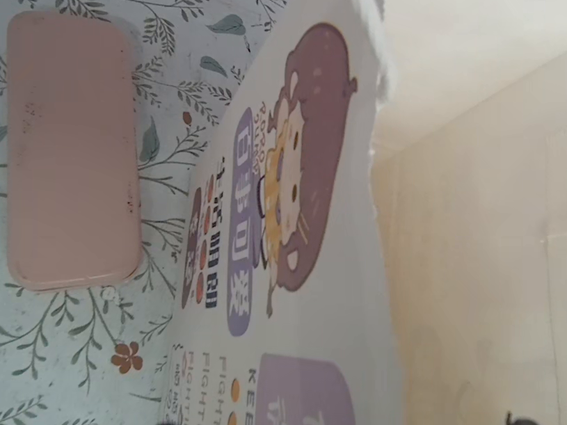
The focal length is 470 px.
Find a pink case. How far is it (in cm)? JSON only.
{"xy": [72, 56], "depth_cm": 29.9}
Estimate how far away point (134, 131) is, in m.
0.306
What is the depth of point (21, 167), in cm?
27.2
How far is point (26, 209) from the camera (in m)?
0.269
